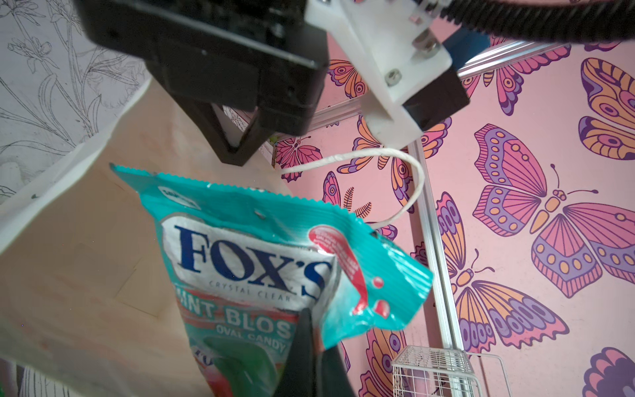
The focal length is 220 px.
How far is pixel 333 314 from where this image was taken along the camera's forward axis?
83 millimetres

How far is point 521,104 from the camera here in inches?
17.91

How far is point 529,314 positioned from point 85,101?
71.9 cm

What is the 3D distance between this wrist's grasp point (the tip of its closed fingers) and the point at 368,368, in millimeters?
434

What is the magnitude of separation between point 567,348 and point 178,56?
54.6cm

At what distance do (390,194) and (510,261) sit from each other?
23.5cm

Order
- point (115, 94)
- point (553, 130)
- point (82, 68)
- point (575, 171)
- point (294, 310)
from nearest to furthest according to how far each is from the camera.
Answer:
point (294, 310) → point (82, 68) → point (115, 94) → point (575, 171) → point (553, 130)

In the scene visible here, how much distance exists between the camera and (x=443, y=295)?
15.10 inches

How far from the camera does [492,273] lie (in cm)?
39.0

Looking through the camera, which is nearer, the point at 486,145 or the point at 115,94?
the point at 115,94

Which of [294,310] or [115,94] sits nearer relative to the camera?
[294,310]

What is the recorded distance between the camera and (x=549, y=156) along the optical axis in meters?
0.408

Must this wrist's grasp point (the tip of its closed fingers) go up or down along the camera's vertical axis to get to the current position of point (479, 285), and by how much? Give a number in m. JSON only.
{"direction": "down", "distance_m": 0.101}

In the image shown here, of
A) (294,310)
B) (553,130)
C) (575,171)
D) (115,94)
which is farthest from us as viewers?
(553,130)

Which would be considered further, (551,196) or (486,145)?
(486,145)

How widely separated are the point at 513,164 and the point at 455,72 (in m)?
0.459

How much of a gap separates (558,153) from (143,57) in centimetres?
59.9

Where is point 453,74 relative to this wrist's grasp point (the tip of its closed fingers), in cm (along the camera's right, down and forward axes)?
(6.5, -10.1, 0.7)

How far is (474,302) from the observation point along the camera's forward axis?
38.8cm

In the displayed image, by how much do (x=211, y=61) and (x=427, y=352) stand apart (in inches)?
18.63

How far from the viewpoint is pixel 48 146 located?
26.6 cm

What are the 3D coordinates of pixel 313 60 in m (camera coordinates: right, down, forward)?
(0.001, -0.037, 0.066)

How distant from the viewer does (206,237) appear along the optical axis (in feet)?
0.291

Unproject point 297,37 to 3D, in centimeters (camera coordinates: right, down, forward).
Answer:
(-0.5, -4.6, 7.1)

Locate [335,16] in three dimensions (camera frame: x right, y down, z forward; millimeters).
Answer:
(9, -59, 79)

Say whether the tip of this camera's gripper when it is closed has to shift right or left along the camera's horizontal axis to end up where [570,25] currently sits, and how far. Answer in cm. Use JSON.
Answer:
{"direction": "right", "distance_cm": 7.8}

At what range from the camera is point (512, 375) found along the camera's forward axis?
34.0 cm
